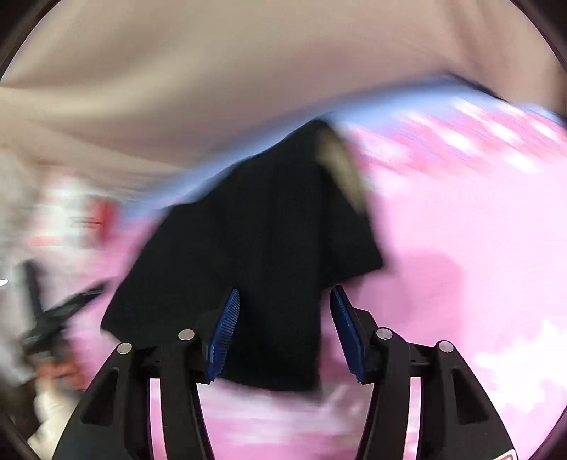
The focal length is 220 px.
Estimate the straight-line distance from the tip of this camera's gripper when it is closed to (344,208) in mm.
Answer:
93

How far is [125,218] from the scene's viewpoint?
0.64 metres

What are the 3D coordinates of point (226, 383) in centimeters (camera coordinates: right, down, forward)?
(-5.5, 13.8, 16.9)

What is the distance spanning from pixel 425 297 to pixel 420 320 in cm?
1.8

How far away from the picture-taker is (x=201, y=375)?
0.205ft

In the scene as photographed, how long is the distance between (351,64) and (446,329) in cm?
29.0

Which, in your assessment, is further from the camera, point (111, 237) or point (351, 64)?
point (111, 237)

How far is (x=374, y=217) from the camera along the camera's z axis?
199 mm

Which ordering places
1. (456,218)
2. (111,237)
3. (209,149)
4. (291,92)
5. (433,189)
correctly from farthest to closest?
(111,237) → (209,149) → (291,92) → (433,189) → (456,218)

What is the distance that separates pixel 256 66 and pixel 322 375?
0.32 m

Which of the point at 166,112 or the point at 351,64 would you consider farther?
the point at 166,112

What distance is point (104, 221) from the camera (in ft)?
1.85

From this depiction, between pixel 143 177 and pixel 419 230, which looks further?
pixel 143 177

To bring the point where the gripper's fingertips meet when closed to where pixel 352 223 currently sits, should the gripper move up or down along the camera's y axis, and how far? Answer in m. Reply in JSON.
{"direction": "up", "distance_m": 0.048}

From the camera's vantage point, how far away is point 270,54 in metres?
0.18

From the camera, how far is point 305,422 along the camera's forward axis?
0.12 meters

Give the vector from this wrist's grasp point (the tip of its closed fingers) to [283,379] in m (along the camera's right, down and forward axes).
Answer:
(-0.001, 0.065, 0.005)

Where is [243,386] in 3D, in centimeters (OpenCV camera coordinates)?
(-3.6, 13.2, 16.0)

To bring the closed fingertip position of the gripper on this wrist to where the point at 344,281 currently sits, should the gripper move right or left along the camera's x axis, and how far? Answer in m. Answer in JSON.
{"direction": "right", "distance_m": 0.047}

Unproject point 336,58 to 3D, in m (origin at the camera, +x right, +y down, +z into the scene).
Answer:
(0.061, -0.211, 0.188)

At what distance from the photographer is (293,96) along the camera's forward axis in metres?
0.25

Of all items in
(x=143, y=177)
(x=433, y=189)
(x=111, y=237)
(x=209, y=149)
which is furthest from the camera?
(x=111, y=237)

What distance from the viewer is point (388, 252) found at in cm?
17.3

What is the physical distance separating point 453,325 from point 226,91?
33.9 cm

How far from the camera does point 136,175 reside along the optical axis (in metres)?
0.45

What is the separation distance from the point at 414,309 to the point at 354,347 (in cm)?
9.1

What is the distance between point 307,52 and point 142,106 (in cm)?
24.3
